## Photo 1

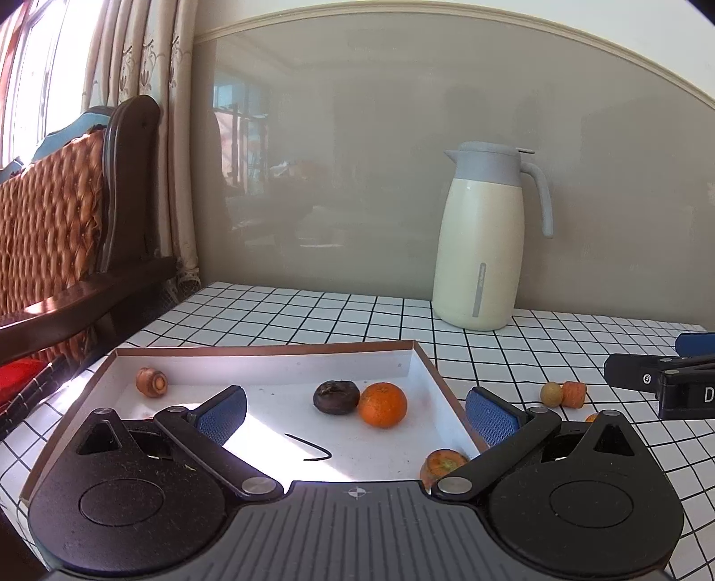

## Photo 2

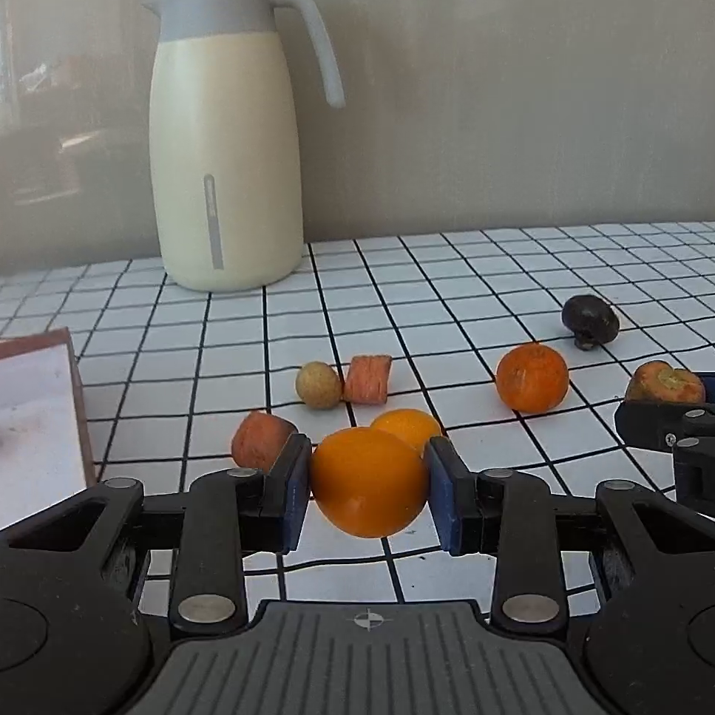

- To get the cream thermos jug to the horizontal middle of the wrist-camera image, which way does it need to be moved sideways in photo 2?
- Right.
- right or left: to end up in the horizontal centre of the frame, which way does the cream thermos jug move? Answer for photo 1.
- Left.
